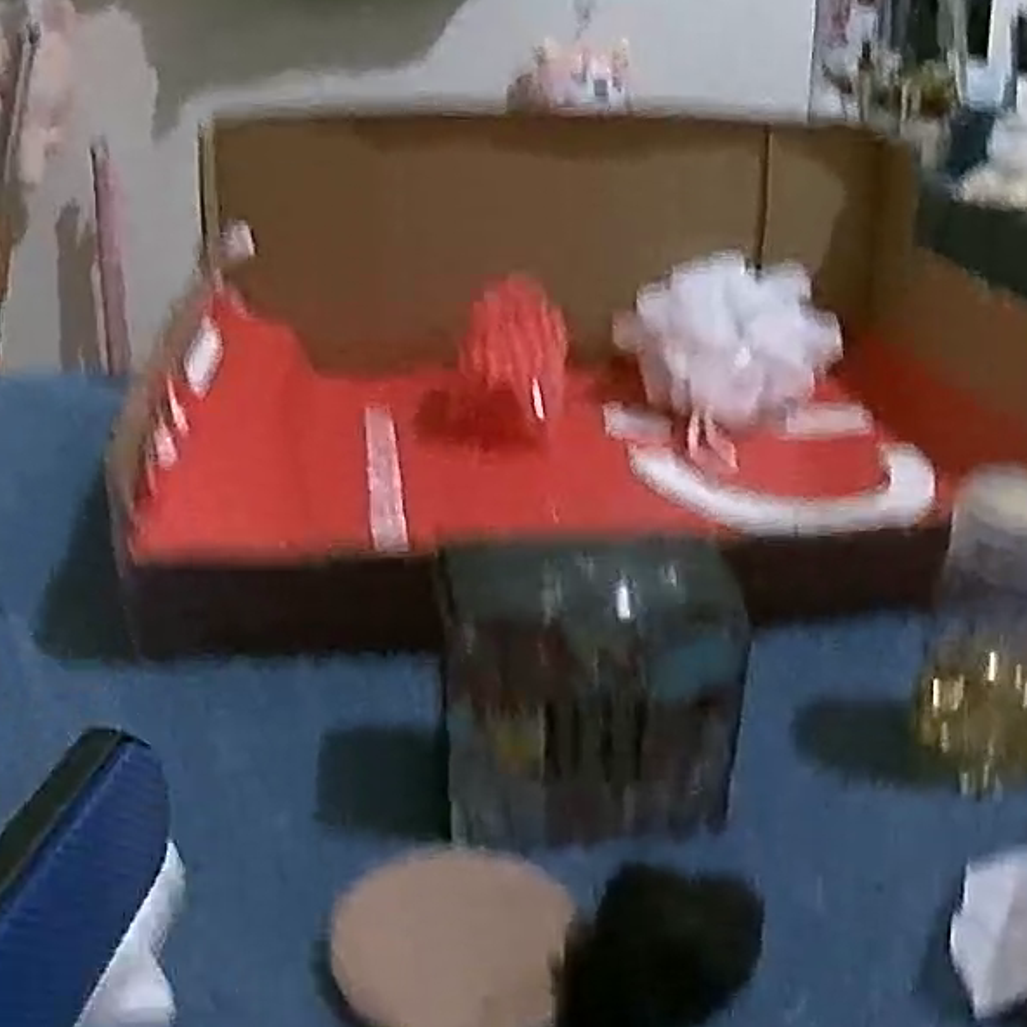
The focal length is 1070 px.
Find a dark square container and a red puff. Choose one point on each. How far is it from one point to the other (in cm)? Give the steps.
Dark square container: at (594, 703), depth ≈ 22.7 cm
Red puff: at (516, 354), depth ≈ 44.8 cm
Gap in the image plane ≈ 9.8 cm
Depth gap = 44.8 − 22.7 = 22.1 cm
Distance = √(gap in the image plane² + depth gap²) = √(9.8² + 22.1²) = 24.2 cm
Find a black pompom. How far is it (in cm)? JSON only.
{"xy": [663, 955], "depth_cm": 18.0}
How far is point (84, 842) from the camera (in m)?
0.09
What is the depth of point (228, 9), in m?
1.22
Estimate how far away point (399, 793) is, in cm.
25.2
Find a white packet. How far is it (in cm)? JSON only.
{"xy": [1019, 937], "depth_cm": 20.3}
